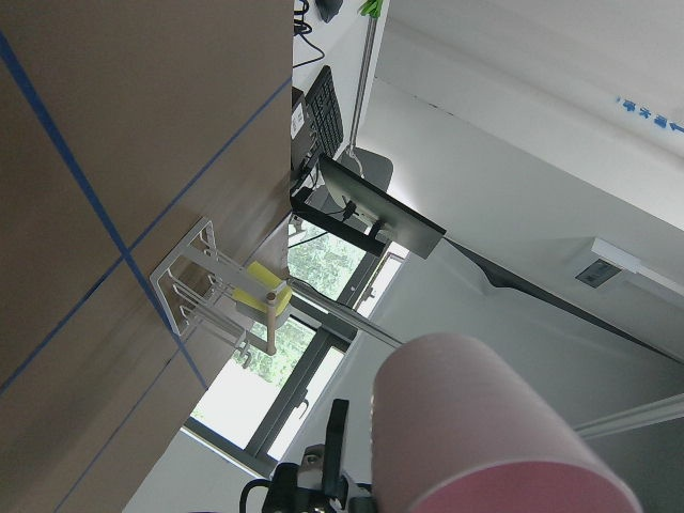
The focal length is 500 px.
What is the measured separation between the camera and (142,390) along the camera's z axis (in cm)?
91.8

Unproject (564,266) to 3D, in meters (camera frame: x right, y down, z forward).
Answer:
(1.236, 0.040, 2.766)

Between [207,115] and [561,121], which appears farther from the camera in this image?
[561,121]

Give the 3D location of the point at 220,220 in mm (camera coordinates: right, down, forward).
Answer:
(-209, -66, 852)

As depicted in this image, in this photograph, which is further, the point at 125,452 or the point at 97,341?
the point at 125,452

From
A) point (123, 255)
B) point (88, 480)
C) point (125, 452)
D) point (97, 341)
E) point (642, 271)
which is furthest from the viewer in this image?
point (642, 271)

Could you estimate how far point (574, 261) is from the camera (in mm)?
2637

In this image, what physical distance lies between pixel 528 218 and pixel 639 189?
530mm

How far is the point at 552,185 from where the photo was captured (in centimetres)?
235.5

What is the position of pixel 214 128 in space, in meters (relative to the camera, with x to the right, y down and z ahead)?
(-0.175, -0.178, 0.677)

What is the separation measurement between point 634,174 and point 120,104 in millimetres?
2384

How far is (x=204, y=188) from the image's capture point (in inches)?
29.12

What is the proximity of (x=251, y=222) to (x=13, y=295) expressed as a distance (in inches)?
21.19

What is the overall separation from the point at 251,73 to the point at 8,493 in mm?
659

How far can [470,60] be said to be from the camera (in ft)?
8.091

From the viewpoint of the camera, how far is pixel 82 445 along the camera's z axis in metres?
0.803

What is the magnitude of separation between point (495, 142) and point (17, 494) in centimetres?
219.2

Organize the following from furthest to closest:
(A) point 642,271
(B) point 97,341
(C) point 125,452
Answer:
(A) point 642,271 > (C) point 125,452 > (B) point 97,341

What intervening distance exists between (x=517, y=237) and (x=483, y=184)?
0.418 m

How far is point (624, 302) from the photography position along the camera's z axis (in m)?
2.752

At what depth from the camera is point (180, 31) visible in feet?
1.688

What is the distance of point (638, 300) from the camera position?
2.682 metres

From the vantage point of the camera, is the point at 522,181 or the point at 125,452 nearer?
the point at 125,452
